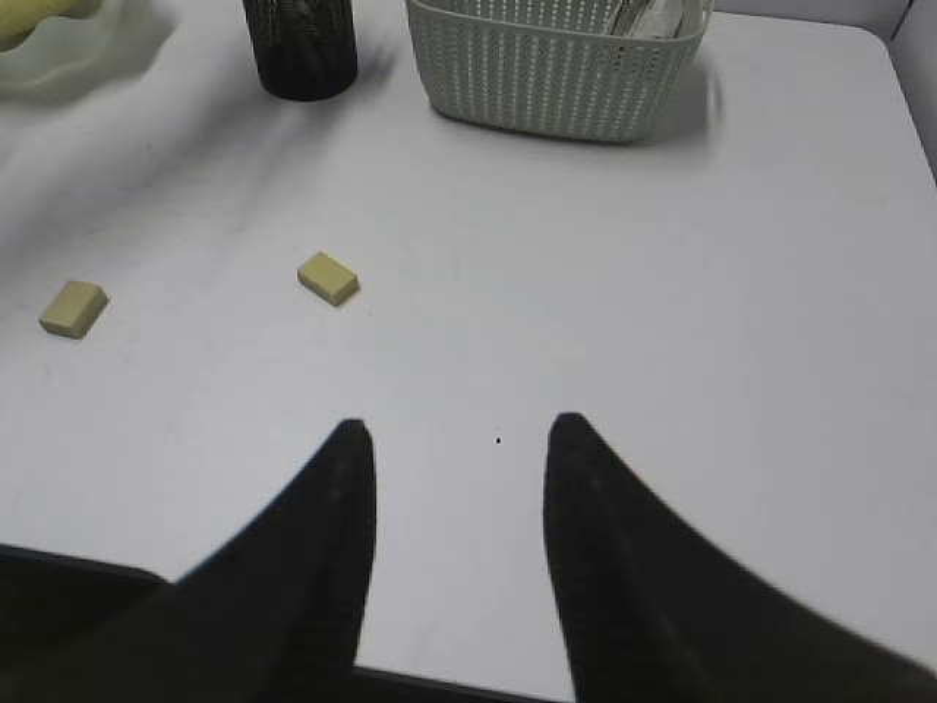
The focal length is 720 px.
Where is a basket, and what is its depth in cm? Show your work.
Location: (535, 66)
Edge pixels: (419, 71), (684, 71)
Span in pixels = 684 − 419 = 265 px
Actual span ≈ 17.5 cm
Depth = focal length × actual span / span in pixels = 720 × 17.5 / 265 = 47.5 cm
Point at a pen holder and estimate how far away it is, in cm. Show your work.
Location: (300, 37)
Edge pixels: (254, 50), (356, 50)
Span in pixels = 356 − 254 = 102 px
Actual span ≈ 7.3 cm
Depth = focal length × actual span / span in pixels = 720 × 7.3 / 102 = 51.5 cm
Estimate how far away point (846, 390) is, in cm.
38.6
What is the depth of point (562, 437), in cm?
10.9
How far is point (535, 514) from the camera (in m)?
0.341
